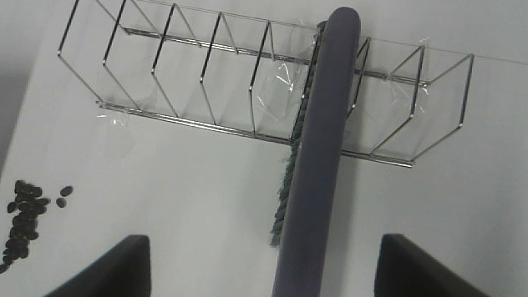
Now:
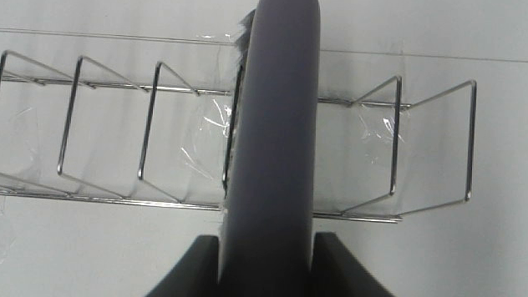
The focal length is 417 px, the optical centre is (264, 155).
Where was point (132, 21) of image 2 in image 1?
[232, 2]
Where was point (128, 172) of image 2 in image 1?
[218, 108]
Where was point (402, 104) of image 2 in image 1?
[422, 80]
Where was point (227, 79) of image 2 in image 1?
[296, 52]
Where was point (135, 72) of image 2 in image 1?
[230, 38]
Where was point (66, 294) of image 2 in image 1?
[166, 187]
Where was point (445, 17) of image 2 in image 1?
[463, 23]
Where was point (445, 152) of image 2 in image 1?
[453, 120]
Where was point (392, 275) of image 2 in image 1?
[403, 204]
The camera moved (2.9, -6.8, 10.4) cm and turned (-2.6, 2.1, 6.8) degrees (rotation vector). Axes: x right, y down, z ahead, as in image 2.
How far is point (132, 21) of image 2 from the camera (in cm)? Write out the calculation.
Same point in image 1: (232, 2)
Lens distortion: small
With the camera's turn undone = (232, 2) rotated by (2.6, -2.1, -6.8) degrees = (196, -15)
Shift in x = 196 − 132 = 64 px
Pixels from centre = 196 − 264 = -68 px
Depth = (focal length × move right − pixels from centre × move ahead) / shift = (417 × 2.9 − (-68) × 10.4) / 64 = (1209.3 − (-707.2)) / 64 = 1916.5 / 64 = 29.9 cm
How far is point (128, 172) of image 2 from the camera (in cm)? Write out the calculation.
Same point in image 1: (218, 108)
Lens distortion: small
With the camera's turn undone = (218, 108) rotated by (2.6, -2.1, -6.8) degrees = (196, 95)
Shift in y = 95 − 172 = -77 px
Pixels from centre = 95 − 155 = -60 px
Depth = (focal length × move down − pixels from centre × move ahead) / shift = (417 × (-6.8) − (-60) × 10.4) / (-77) = (-2835.6 − (-624)) / (-77) = -2211.6 / (-77) = 28.7 cm
